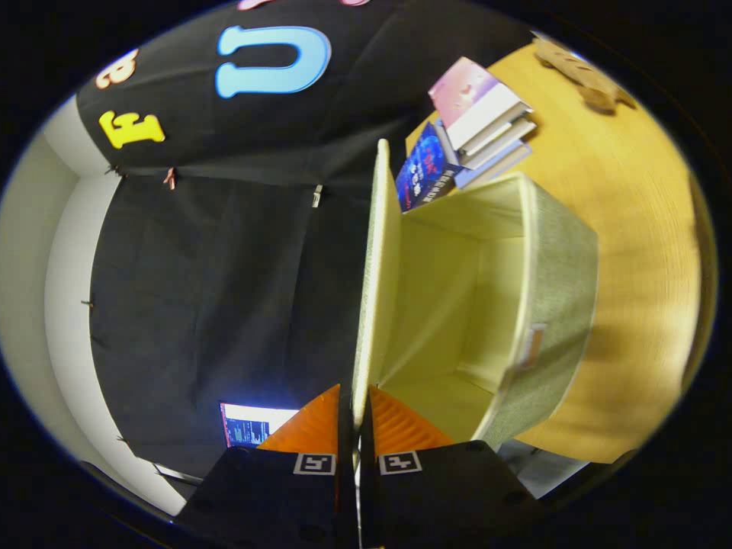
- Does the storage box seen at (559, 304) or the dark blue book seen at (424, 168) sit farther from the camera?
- Farther: the dark blue book
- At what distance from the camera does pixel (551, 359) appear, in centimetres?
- 14.8 cm or so.
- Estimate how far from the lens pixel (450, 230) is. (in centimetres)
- That's 32.2 cm.
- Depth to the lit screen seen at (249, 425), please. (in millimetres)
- Somewhere near 690 mm.
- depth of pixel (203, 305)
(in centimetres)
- It's 80.5 cm away.
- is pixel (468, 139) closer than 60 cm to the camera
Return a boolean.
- True
